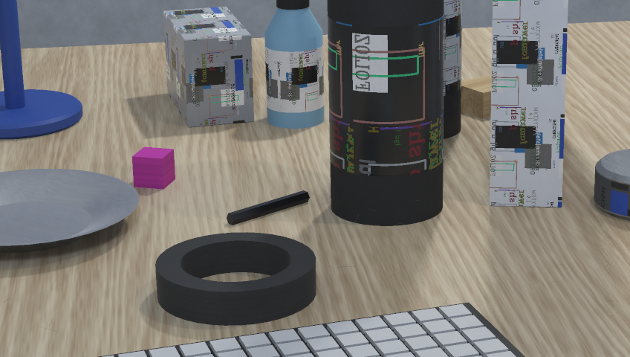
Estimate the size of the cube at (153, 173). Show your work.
True size ≈ 3.5 cm
Edge pixels: (153, 147), (153, 188)
Size in the image = 188 - 147 = 41 px
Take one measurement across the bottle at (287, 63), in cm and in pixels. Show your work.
True size ≈ 5.2 cm
Edge pixels: (265, 64), (322, 63)
Size in the image = √((322 - 265)² + (64 - 63)²) = 57 px
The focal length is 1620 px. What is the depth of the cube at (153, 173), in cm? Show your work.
Depth = focal length · true size / size in the image = 1620 · 3.5 / 41 = 138.3 cm
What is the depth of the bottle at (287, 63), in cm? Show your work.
Depth = focal length · true size / size in the image = 1620 · 5.2 / 57 = 147.8 cm
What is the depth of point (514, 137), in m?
1.249
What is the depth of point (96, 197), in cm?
127.8
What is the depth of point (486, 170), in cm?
135.3
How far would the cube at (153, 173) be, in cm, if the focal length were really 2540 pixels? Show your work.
Depth = focal length · true size / size in the image = 2540 · 3.5 / 41 = 216.8 cm
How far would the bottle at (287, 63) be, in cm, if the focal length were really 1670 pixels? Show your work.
Depth = focal length · true size / size in the image = 1670 · 5.2 / 57 = 152.4 cm
